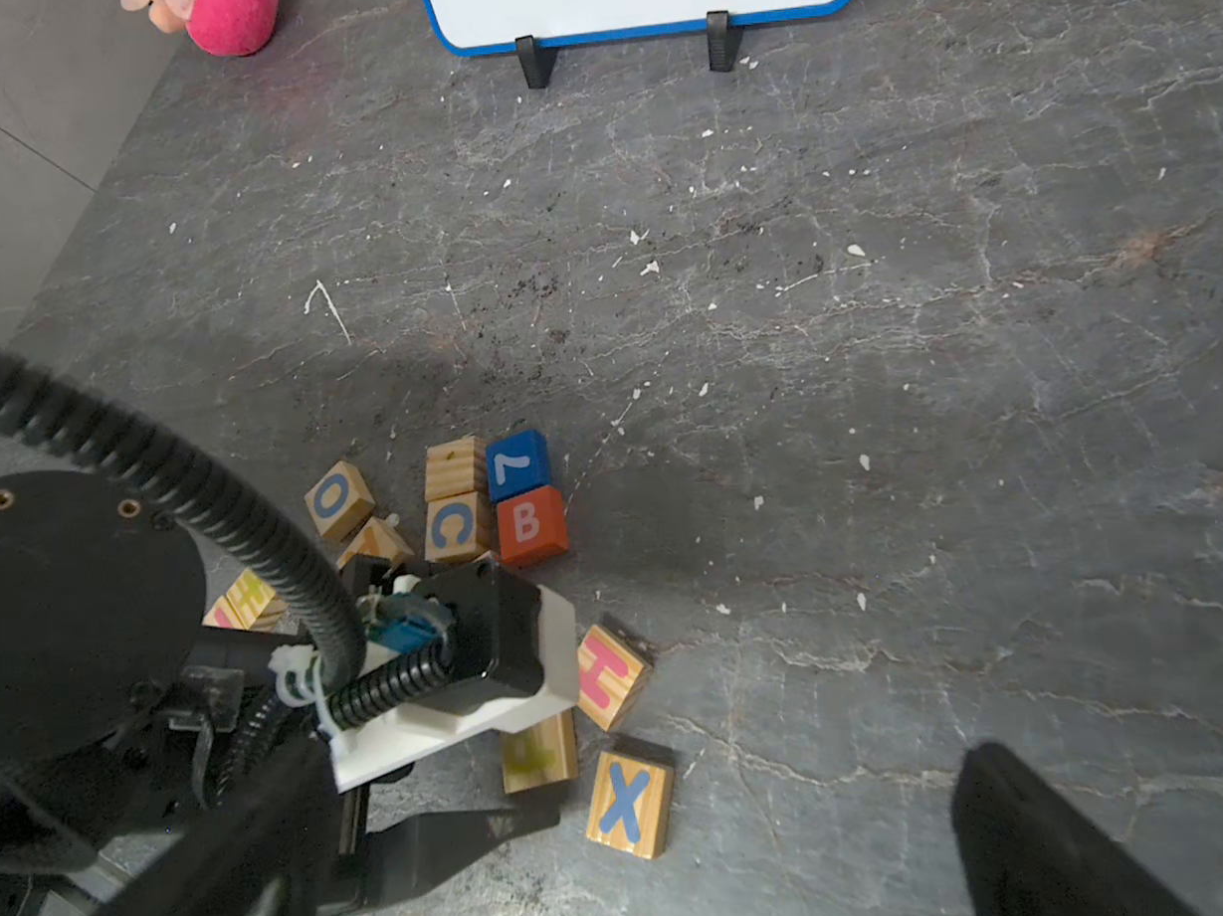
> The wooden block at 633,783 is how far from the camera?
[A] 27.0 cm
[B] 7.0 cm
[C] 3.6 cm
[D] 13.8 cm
A
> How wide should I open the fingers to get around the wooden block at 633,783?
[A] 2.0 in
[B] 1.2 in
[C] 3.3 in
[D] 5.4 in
B
